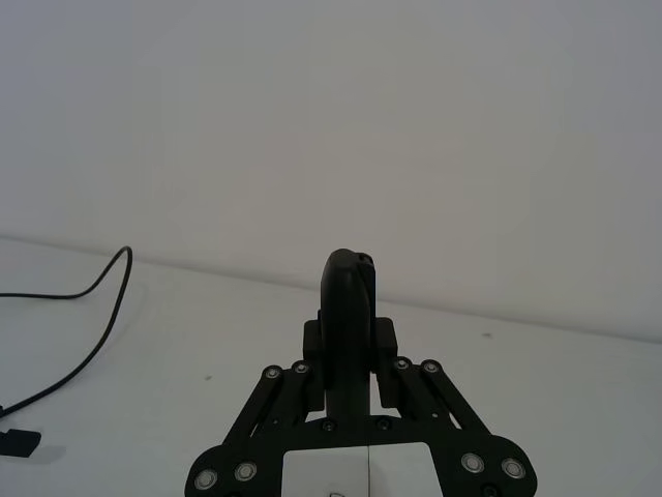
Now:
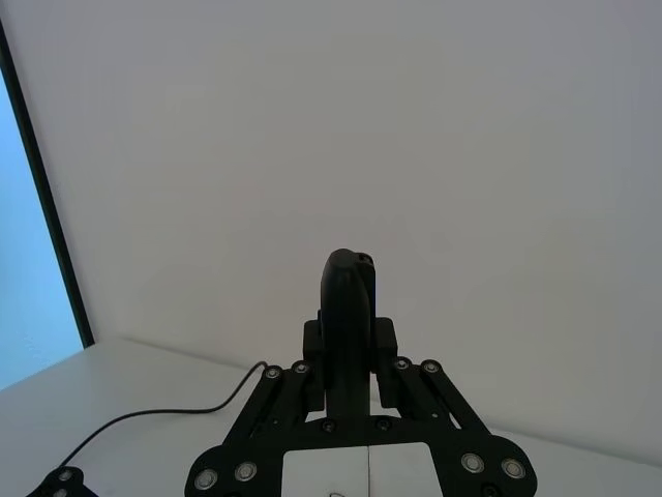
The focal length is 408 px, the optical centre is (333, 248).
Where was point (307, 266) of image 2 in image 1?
[183, 140]
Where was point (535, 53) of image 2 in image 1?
out of view
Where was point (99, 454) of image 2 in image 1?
out of view
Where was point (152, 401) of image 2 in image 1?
[3, 285]
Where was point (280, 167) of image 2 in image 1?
[150, 21]
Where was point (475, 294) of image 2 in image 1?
[348, 170]
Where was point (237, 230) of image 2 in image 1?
[102, 96]
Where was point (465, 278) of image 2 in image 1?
[340, 153]
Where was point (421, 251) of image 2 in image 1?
[299, 124]
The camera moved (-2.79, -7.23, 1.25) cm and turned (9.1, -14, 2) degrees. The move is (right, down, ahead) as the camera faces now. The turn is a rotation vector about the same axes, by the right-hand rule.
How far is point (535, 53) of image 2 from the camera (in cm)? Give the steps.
Same point in image 1: out of view, so can't triangulate
Depth: about 37.1 cm
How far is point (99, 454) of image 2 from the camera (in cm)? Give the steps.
Same point in image 1: out of view, so can't triangulate
Depth: about 50.2 cm
